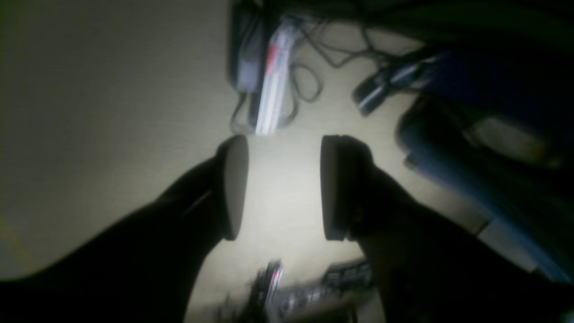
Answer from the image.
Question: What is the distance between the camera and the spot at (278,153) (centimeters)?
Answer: Close to 88.7 cm.

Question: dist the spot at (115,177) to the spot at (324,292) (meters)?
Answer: ~1.378 m

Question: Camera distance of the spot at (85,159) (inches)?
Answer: Depth: 27.2 in.

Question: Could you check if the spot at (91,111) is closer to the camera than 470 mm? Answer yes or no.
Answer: no

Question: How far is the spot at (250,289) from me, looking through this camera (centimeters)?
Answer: The spot at (250,289) sits about 129.4 cm away.

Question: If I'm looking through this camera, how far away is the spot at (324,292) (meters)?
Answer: It's roughly 1.581 m from the lens.

